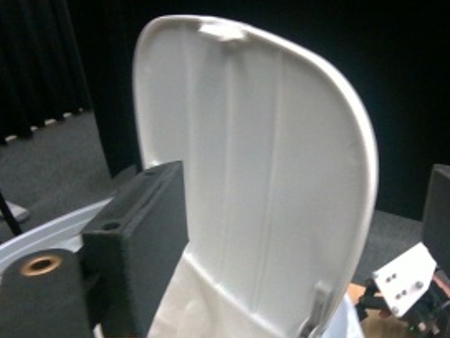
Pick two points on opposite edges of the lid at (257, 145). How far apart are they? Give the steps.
Actual span ≈ 14.5 cm
Opposite edges: (195, 17), (336, 305)
Span in the image = √((336 - 195)² + (305 - 17)²) = 321 px
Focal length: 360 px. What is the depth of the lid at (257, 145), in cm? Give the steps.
Distance from the camera = focal length × actual span / span in the image = 360 × 14.5 / 321 = 16.3 cm
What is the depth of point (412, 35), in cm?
88.9
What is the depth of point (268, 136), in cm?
15.9
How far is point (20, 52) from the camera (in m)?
1.750
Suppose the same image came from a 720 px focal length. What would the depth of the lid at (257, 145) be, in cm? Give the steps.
Distance from the camera = focal length × actual span / span in the image = 720 × 14.5 / 321 = 32.5 cm
